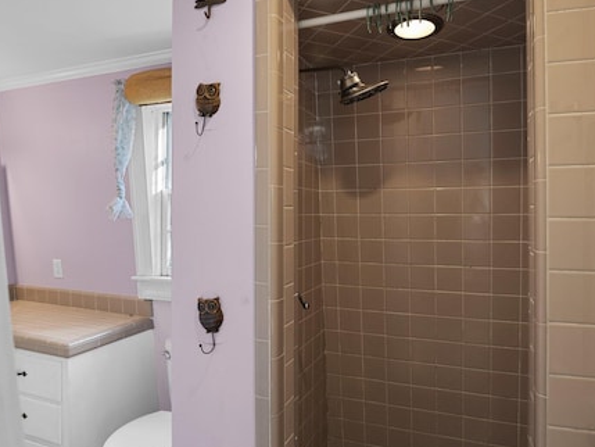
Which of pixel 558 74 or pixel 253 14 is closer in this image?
pixel 558 74

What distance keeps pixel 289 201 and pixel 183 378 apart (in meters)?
0.64

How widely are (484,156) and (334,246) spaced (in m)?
0.81

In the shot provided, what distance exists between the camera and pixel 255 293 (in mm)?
1097

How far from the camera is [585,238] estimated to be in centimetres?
80

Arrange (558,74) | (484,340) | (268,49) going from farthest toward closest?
(484,340) > (268,49) > (558,74)

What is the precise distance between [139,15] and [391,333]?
75.8 inches

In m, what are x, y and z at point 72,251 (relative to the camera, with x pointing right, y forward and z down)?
(-1.44, 2.54, 0.18)

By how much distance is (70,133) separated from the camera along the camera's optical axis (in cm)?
249

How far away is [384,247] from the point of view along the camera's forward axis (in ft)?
6.03

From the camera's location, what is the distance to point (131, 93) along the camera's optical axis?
2165 millimetres

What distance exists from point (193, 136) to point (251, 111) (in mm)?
210

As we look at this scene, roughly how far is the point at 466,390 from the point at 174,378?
128 centimetres

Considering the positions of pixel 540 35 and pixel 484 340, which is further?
pixel 484 340

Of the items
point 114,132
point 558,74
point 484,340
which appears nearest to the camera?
point 558,74

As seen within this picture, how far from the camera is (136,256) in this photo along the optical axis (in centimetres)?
233

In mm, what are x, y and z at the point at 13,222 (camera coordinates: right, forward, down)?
(-1945, 2735, -6)

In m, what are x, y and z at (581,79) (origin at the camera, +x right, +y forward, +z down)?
(0.62, 0.80, -0.31)

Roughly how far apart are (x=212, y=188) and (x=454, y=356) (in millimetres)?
1331

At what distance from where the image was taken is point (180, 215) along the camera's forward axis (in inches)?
47.2

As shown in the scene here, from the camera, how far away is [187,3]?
1.19m

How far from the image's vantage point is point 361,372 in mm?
1895

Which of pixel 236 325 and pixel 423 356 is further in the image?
pixel 423 356
